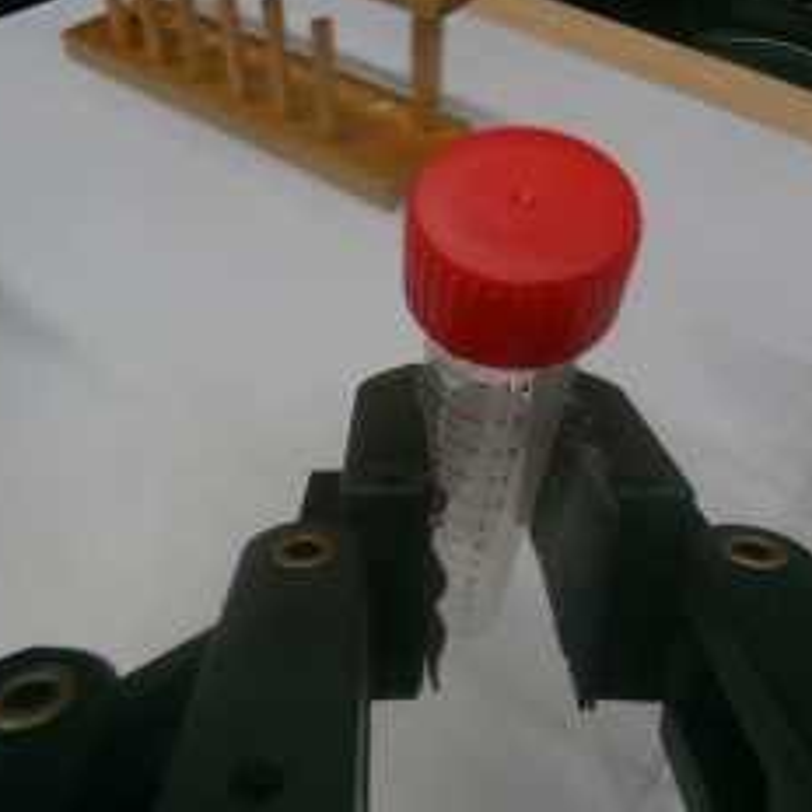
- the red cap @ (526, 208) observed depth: 6 centimeters
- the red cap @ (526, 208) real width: 2 centimeters
